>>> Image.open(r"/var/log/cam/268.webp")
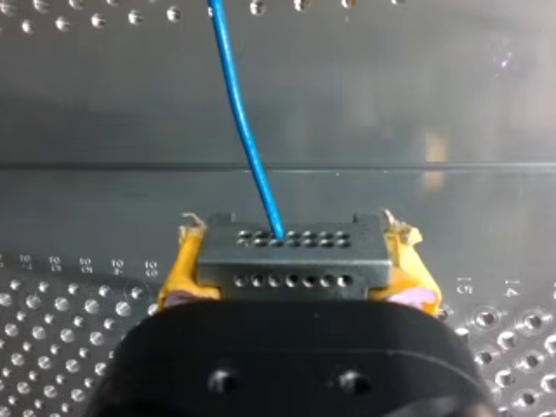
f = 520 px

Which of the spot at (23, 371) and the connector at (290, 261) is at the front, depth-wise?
connector at (290, 261)
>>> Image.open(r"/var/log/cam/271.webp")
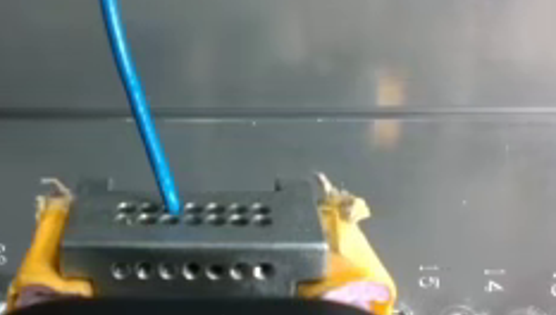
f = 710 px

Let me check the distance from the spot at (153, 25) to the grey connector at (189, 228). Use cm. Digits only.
13
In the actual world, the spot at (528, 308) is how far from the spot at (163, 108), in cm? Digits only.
14
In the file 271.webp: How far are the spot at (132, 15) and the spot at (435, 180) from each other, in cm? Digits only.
11
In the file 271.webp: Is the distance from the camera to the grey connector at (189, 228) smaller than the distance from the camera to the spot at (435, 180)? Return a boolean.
true
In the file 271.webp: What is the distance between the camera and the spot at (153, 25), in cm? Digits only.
24
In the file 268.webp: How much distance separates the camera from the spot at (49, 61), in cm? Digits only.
27
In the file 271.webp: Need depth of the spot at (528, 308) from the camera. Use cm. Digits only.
24
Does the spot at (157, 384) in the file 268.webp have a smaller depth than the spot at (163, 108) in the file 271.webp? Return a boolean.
true
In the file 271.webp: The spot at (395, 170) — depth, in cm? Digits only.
24
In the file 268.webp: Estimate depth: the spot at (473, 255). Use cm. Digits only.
23
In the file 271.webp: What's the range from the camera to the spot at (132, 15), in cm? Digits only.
24
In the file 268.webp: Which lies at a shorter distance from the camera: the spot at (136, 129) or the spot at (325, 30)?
spot at (325, 30)
